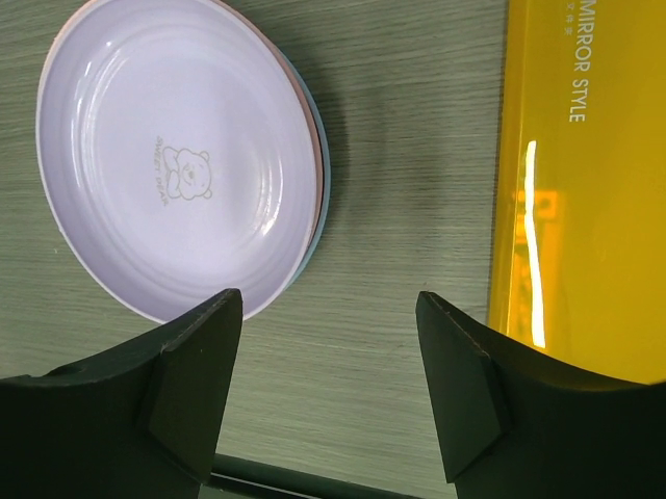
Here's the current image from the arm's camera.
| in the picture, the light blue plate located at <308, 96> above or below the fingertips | above |
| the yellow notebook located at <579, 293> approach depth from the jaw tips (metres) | 0.037 |
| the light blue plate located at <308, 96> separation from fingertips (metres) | 0.124 |
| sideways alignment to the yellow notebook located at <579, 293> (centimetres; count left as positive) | -13.1 |
